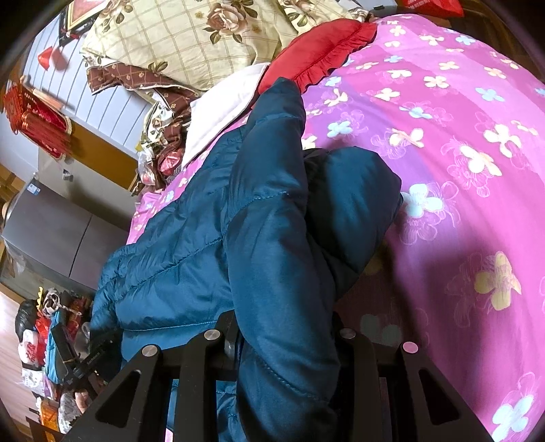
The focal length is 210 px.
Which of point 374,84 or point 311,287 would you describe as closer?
point 311,287

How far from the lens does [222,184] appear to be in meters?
0.186

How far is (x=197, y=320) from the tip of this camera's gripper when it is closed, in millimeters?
63

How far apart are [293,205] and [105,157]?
5.231 ft

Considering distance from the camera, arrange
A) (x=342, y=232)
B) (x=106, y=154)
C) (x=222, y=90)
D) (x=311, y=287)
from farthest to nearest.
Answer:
(x=106, y=154) > (x=222, y=90) > (x=342, y=232) > (x=311, y=287)

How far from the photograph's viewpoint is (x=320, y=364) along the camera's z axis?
0.060 meters

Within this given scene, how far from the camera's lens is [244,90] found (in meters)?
0.460

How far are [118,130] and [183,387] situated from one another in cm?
147.9

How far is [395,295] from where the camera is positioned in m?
0.126

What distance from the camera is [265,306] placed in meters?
0.072

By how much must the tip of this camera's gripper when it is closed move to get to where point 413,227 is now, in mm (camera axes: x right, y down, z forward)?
(105, -47, 6)

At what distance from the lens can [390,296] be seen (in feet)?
0.421

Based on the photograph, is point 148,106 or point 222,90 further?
point 148,106

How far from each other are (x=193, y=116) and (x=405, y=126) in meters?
0.731

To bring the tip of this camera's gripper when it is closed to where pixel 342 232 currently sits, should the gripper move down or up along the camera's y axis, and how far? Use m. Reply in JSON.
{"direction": "up", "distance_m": 0.041}

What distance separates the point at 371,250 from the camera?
0.109 meters

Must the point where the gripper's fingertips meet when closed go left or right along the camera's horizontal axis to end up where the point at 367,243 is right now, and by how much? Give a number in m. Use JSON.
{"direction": "right", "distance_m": 0.048}

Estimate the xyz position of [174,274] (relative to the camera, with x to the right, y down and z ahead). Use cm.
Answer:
(-8.3, 2.7, 15.9)

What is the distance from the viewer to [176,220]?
0.670ft

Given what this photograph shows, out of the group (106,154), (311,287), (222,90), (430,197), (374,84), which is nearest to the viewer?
(311,287)

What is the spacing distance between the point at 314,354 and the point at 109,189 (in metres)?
1.887

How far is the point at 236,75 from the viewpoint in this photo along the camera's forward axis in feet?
1.747

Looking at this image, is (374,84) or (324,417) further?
(374,84)

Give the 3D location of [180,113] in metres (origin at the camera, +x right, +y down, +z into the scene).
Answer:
(-0.424, -0.579, 0.748)

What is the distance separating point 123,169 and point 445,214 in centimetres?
163.4

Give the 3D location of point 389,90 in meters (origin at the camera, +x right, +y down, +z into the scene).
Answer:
(0.160, -0.209, 0.202)

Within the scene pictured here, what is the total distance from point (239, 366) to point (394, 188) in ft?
0.438
